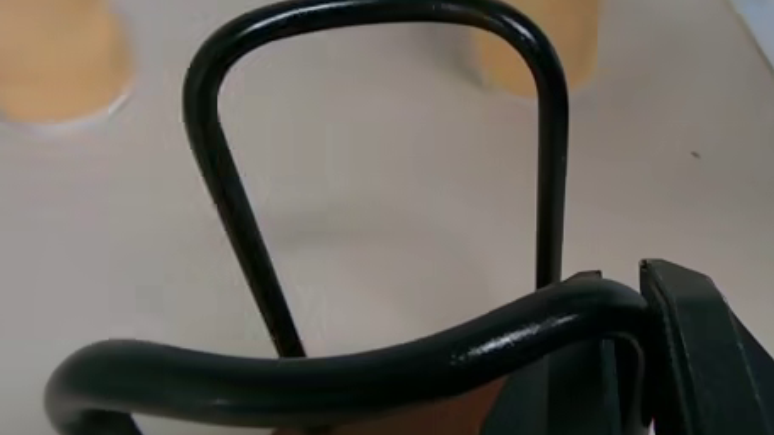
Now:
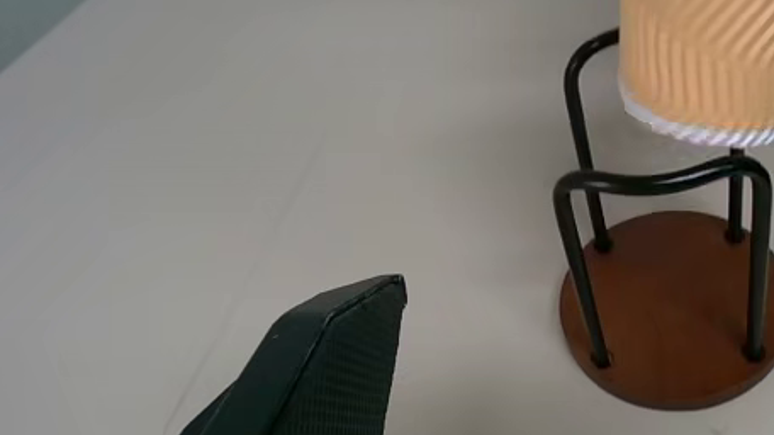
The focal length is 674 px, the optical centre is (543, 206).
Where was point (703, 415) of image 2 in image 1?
out of view
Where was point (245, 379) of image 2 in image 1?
on the gripper
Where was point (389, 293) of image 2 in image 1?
on the gripper
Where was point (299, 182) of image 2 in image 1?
out of view
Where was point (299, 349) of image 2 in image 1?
on the gripper
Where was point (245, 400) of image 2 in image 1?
on the gripper
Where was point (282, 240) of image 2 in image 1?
out of view
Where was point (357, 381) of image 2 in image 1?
on the gripper
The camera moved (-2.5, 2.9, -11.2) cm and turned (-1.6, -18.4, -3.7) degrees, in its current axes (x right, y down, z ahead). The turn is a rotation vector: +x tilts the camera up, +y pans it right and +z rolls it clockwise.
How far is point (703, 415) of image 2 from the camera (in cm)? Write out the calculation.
In image 1: out of view, so can't triangulate
Depth by eye ~ 25.7 cm
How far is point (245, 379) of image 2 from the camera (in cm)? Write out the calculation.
In image 1: it moves with the camera, so can't triangulate
Depth by eye ~ 6.8 cm
